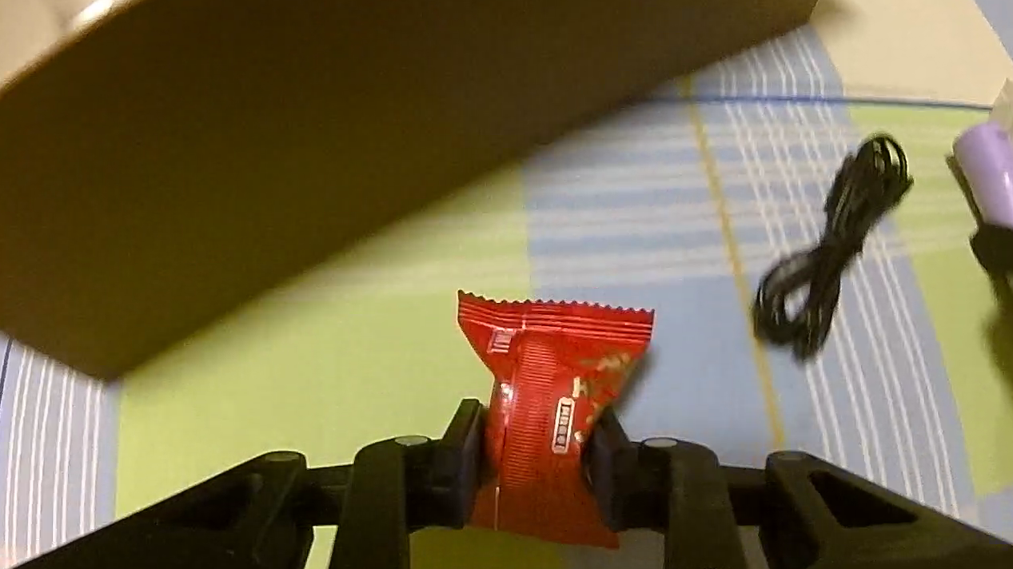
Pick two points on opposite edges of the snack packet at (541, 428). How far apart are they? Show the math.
Physical size ≈ 5.9 cm
Endpoints: (528, 537), (557, 302)
Apparent size = √((557 − 528)² + (537 − 302)²) = 237 px
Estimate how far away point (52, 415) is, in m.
0.160
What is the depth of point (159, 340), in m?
0.167
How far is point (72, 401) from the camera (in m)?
0.163
